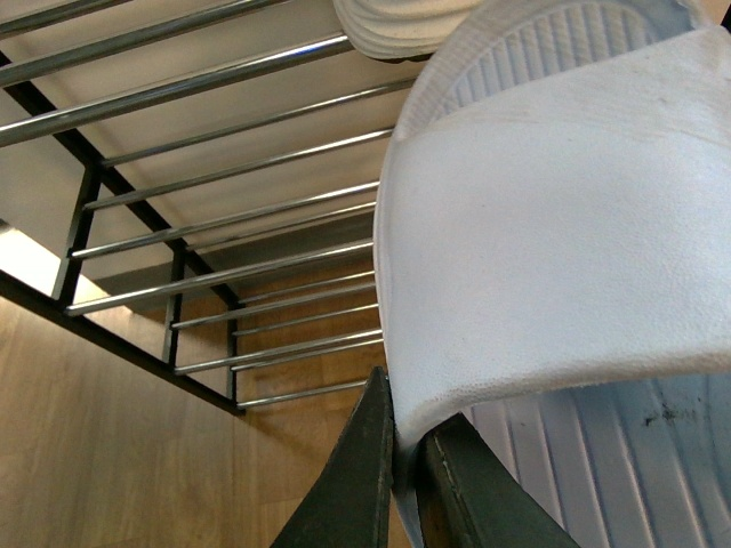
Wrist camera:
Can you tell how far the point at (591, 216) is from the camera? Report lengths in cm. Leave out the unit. 6.9
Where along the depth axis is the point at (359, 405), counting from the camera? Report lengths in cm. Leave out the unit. 7.8
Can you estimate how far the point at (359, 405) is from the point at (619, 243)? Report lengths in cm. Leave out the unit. 4.8
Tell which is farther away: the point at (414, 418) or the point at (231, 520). point at (231, 520)
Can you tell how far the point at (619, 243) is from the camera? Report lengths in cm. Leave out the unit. 6.5
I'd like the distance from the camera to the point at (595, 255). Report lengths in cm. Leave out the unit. 6.6
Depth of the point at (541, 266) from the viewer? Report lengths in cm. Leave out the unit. 6.9
